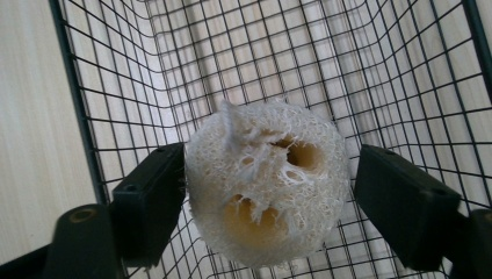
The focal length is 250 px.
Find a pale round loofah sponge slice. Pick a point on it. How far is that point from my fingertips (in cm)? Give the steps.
Where the fingertips would meet: at (265, 158), depth: about 11.2 cm
Pale round loofah sponge slice: at (267, 162), depth: about 7.3 cm
Forward = object depth - fingertip depth = 7.3 - 11.2 = -3.9 cm
Right of the fingertips: about -0.3 cm
Down from the fingertips: about -0.2 cm
Distance = sqrt(forward^2 + right^2 + down^2) = sqrt((-3.9)^2 + (-0.3)^2 + (-0.2)^2) = 3.9 cm
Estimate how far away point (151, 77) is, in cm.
17.9
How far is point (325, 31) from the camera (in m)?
0.162
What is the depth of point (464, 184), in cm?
15.1
